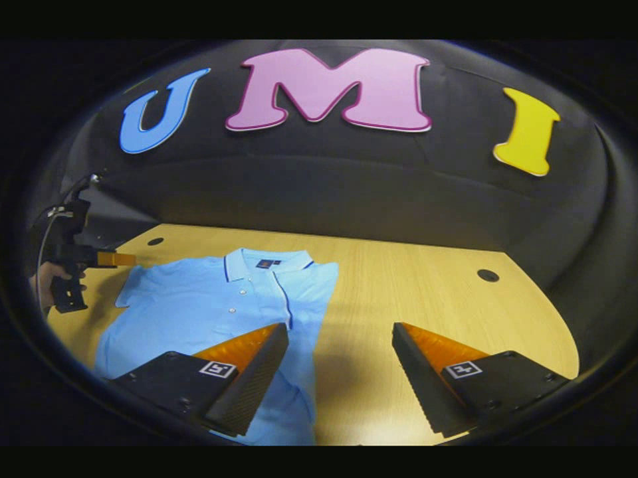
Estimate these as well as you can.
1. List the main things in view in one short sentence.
A collared garment lies on a table among black and orange grippers, with big colourful letters on the dark wall behind.
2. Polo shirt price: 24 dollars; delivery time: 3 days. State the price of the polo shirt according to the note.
24 dollars
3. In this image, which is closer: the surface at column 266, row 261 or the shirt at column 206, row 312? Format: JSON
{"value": "shirt at column 206, row 312"}
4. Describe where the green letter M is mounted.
The letter M is pink rather than green, and it is on the dark wall behind the table.
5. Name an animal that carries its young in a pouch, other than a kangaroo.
A wombat carries its young in a pouch.
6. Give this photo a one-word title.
Workspace
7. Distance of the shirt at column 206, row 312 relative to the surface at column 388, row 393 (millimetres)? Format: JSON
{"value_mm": 289}
